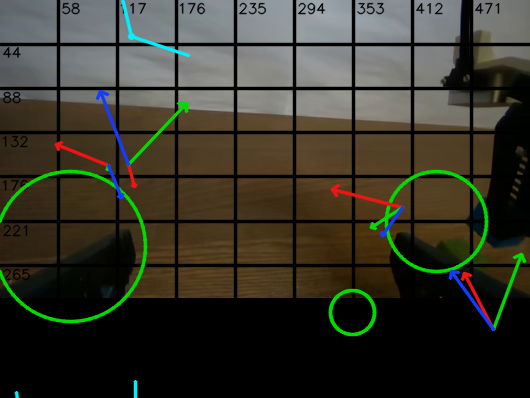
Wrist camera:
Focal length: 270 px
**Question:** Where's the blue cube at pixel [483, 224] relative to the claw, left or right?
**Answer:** right

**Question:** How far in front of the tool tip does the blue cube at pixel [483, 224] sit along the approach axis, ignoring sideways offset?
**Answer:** around 0.097 metres

